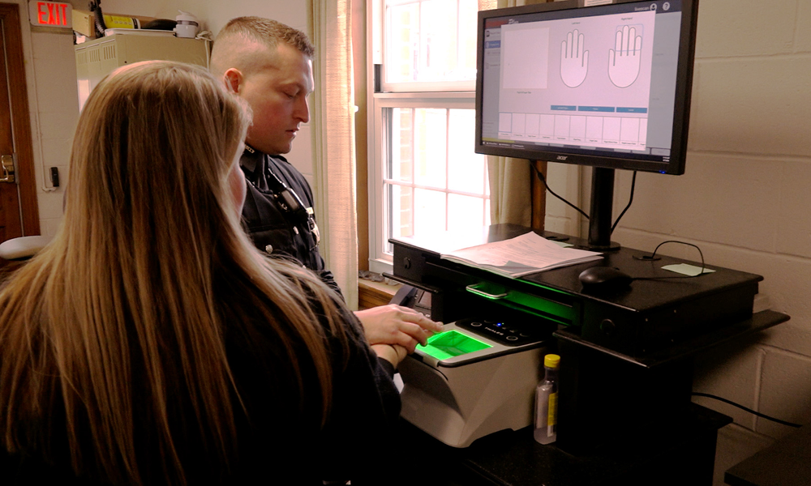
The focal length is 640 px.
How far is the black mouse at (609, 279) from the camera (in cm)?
108.8
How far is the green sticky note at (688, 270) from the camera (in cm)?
125.7
